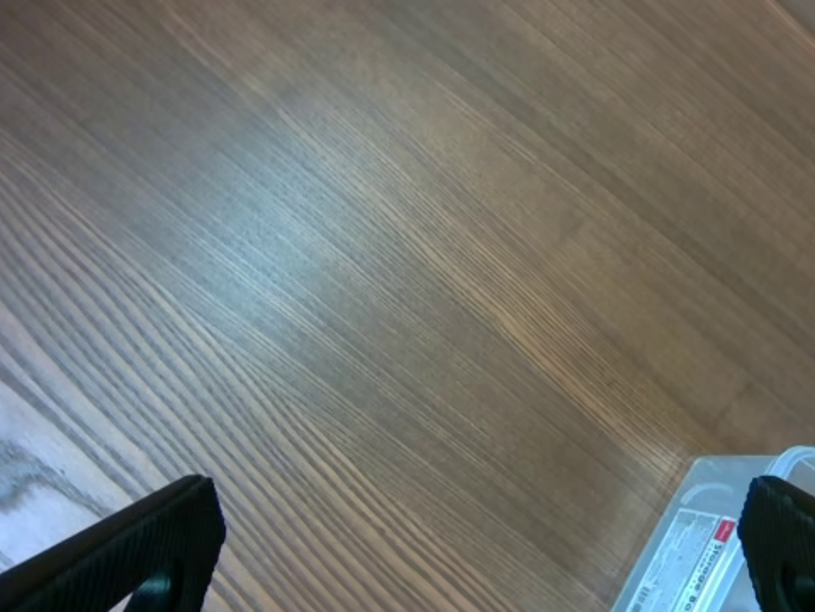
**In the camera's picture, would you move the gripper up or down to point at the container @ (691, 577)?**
down

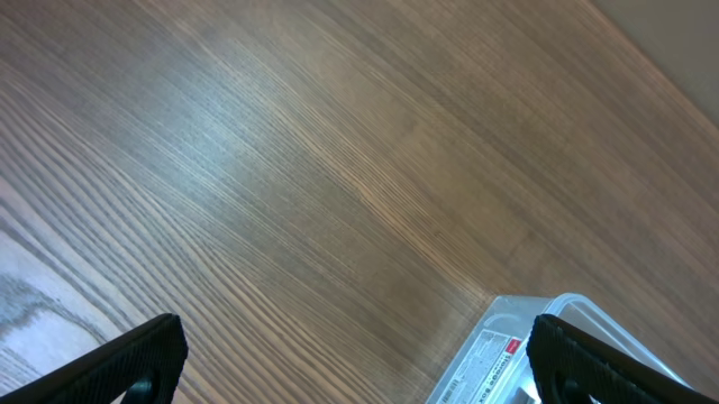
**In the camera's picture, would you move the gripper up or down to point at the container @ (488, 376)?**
down

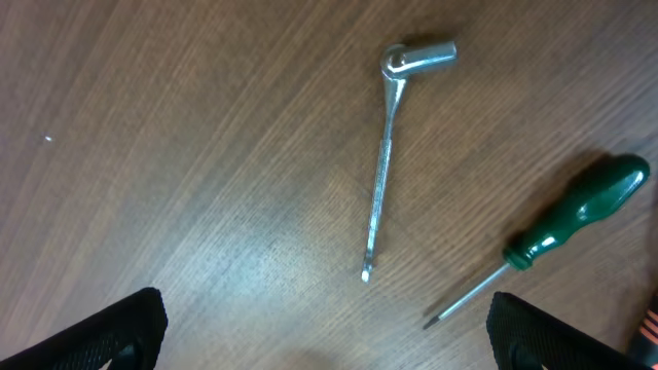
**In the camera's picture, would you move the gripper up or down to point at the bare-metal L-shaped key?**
up

